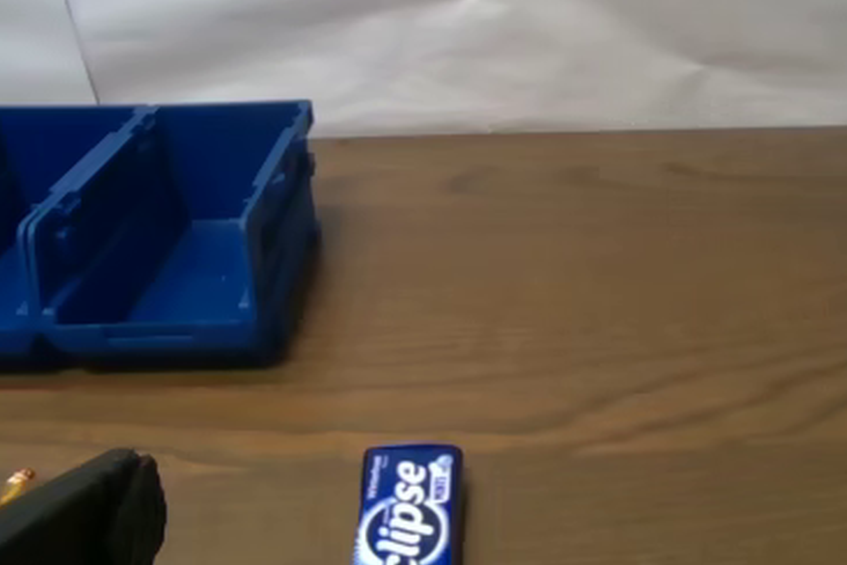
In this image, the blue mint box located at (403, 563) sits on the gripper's left.
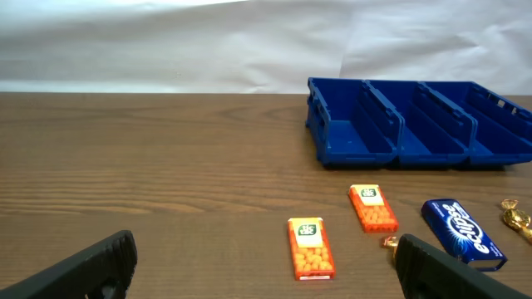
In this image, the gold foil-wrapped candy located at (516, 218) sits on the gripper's right.
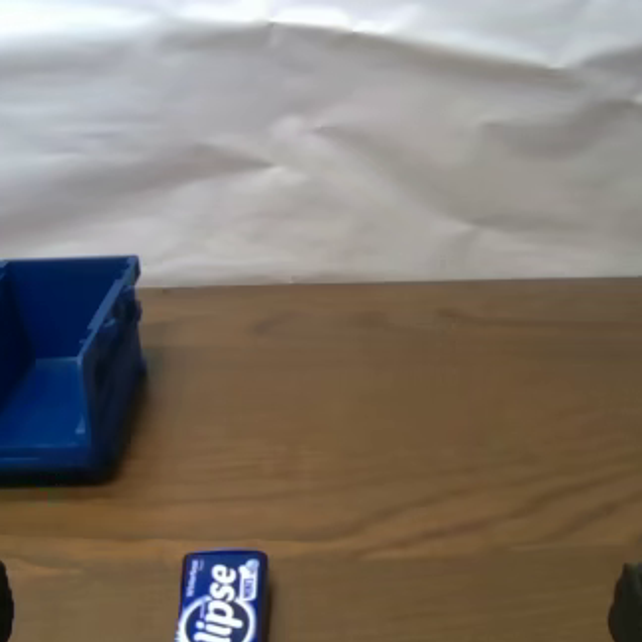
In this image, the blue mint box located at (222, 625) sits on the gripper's left.
